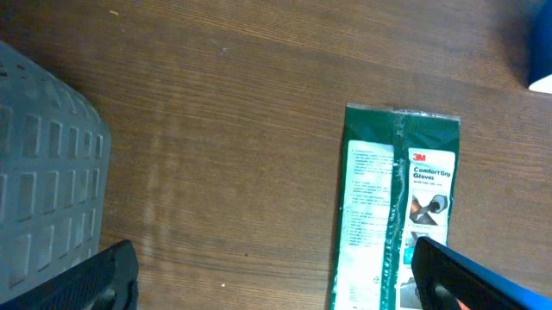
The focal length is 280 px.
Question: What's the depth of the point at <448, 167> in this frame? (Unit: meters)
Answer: 0.326 meters

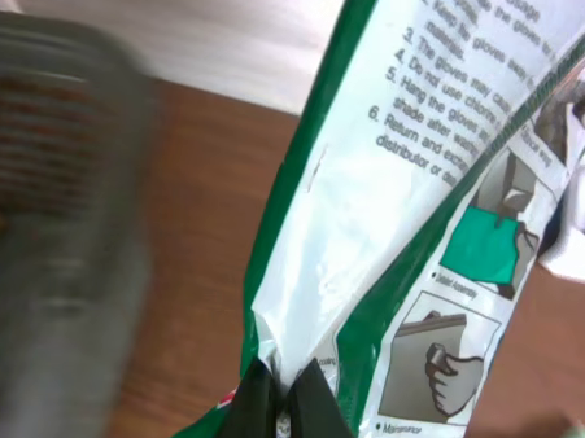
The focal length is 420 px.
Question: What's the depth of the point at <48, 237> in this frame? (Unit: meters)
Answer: 0.450 meters

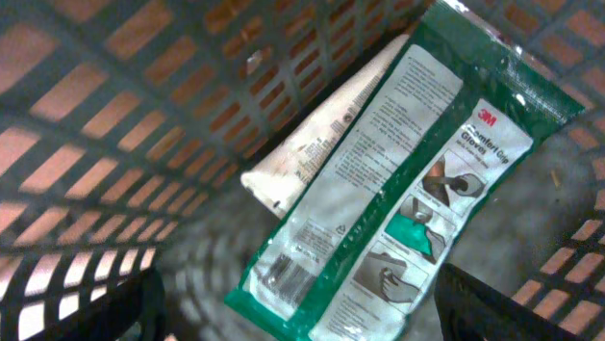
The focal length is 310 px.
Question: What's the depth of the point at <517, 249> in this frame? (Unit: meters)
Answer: 0.265 meters

